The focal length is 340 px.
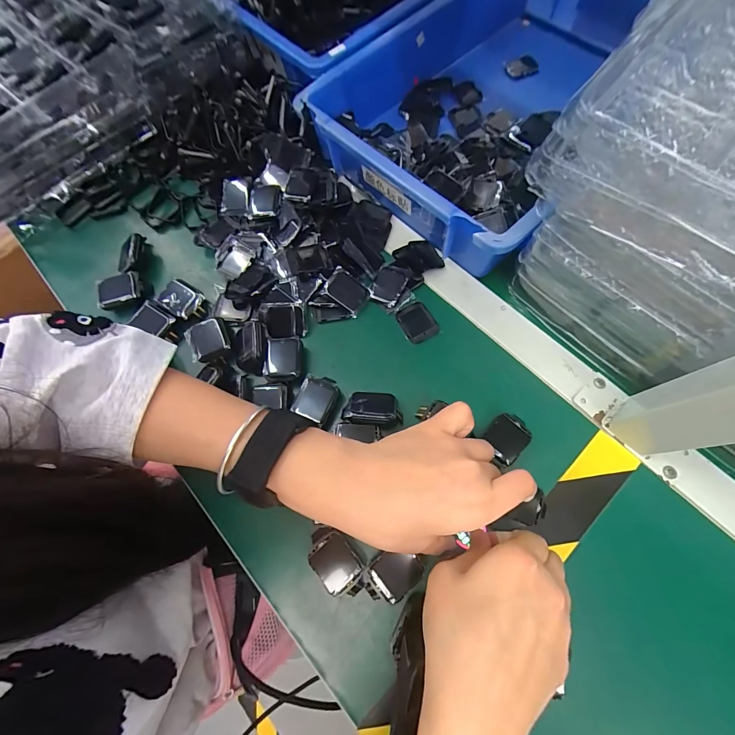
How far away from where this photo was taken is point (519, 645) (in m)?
0.173

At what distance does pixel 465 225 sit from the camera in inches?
12.43

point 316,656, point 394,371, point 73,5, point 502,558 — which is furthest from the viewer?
point 73,5

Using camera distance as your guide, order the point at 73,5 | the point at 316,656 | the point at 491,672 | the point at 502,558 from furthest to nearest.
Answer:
1. the point at 73,5
2. the point at 316,656
3. the point at 502,558
4. the point at 491,672

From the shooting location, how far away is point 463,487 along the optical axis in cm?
20.2

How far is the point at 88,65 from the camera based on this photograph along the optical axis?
38.8 centimetres

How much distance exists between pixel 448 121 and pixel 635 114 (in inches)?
12.00

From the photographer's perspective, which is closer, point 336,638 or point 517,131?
point 336,638

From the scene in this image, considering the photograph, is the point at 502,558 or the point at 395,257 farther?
the point at 395,257

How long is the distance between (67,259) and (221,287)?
24.6cm

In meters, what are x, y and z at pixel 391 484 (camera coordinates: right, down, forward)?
(0.014, 0.067, 0.198)

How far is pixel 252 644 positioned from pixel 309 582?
142mm

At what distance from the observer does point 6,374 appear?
189 millimetres

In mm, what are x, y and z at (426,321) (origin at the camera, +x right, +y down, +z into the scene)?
(59, -46, 348)

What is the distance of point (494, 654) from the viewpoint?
16.8 centimetres

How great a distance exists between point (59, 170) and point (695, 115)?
23.74 inches

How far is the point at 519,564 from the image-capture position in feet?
0.643

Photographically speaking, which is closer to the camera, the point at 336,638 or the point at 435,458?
the point at 435,458

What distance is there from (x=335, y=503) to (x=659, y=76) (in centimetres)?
31.3

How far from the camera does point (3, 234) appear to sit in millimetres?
423

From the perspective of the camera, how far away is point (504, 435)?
0.300 meters

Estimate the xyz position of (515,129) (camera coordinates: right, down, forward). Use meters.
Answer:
(0.181, -0.291, 0.422)

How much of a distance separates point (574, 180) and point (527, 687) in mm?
287
